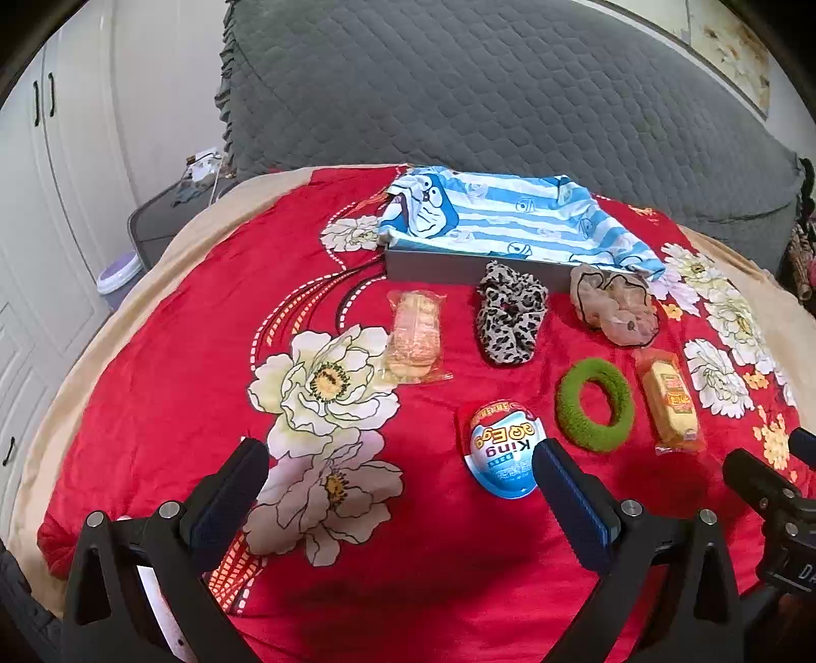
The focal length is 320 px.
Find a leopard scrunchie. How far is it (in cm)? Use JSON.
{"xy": [510, 311], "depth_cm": 23.5}
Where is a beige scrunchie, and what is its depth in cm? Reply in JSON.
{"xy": [615, 306], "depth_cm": 23.9}
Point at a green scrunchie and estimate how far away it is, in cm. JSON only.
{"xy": [594, 406], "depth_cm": 20.4}
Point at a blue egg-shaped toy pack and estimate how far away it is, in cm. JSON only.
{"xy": [503, 449], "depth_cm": 16.1}
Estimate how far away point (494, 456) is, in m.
0.16
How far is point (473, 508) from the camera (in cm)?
15.9
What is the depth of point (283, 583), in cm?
12.7
